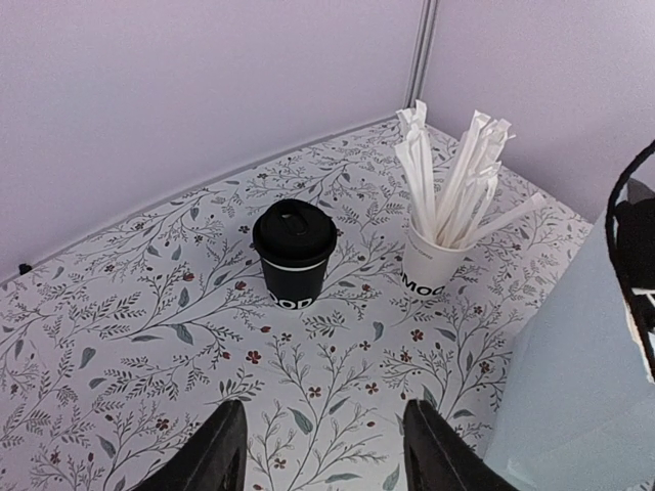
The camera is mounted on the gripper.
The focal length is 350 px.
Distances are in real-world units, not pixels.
> Judging from the image, how far is pixel (55,392) from pixel (600,164)?
Roughly 1.041 m.
> Judging from the image, how far is pixel (550,103) from pixel (174,171)?
Roughly 0.802 m.
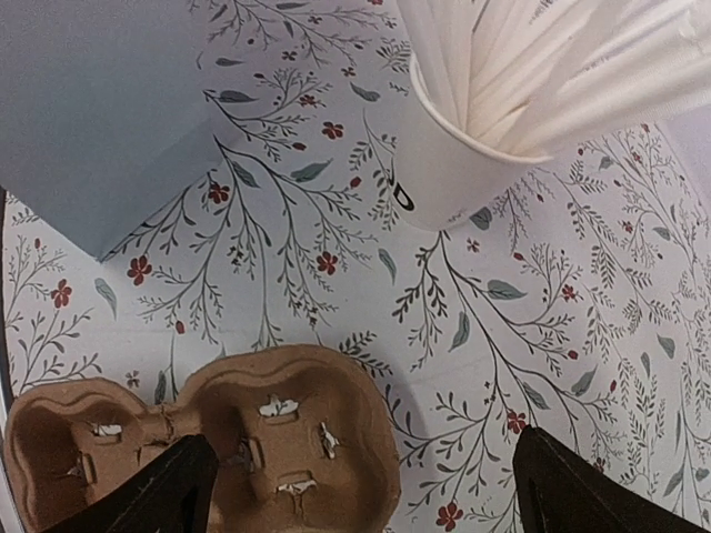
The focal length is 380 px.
> Judging from the image, how far is pixel (203,409) from pixel (277,103)?
Roughly 0.223 m.
> Judging from the image, how far is pixel (70,251) from pixel (329,339)?
Roughly 0.190 m.
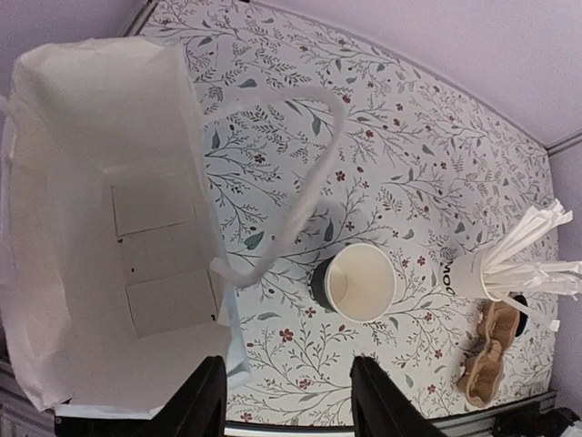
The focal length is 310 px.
> Judging from the image, how far is pixel (381,33) from pixel (328,42)?
Roughly 0.133 m.
> Judging from the image, how far is pixel (221,108) from pixel (364,333)?
Roughly 0.399 m.
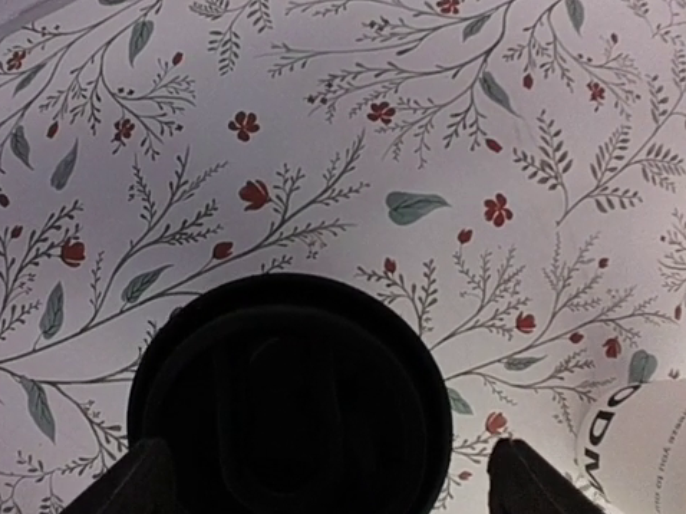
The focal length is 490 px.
> Judging from the image, how far is pixel (550,244) from pixel (221,246)?
Roughly 0.172 m.
> Judging from the image, how far is pixel (310,158) from pixel (382,280)?
Roughly 0.073 m.
